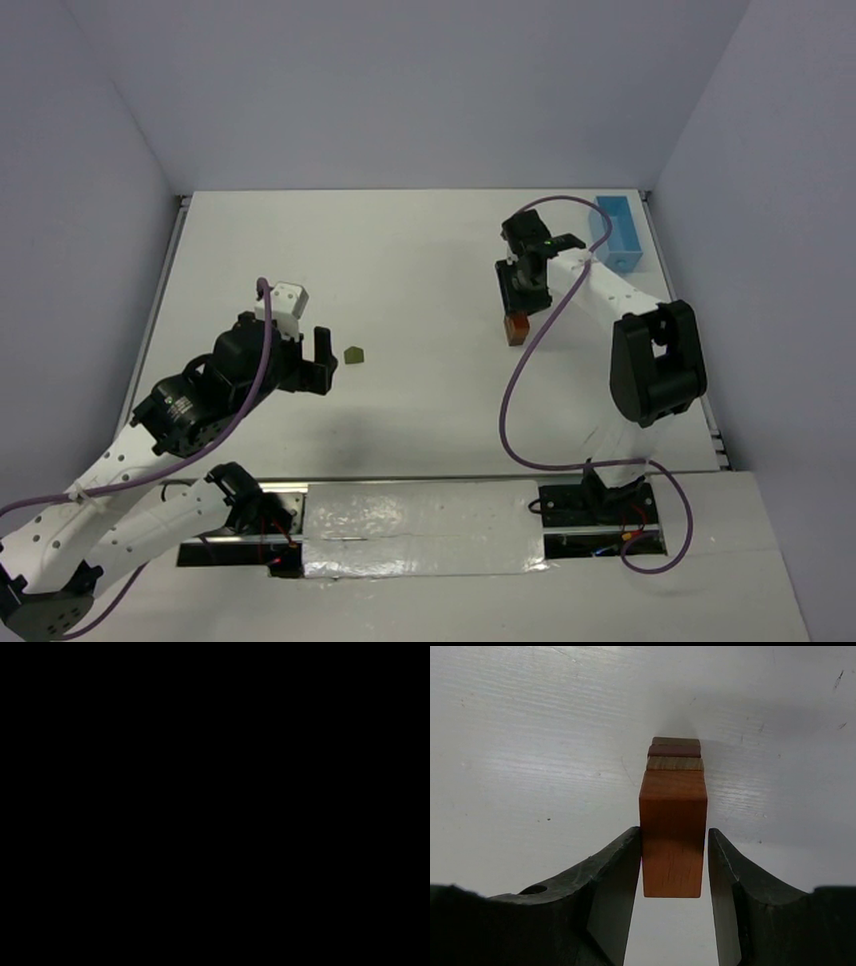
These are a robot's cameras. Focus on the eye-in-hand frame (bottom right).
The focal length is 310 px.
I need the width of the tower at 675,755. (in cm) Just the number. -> 2.8
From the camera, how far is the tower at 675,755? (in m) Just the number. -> 0.170
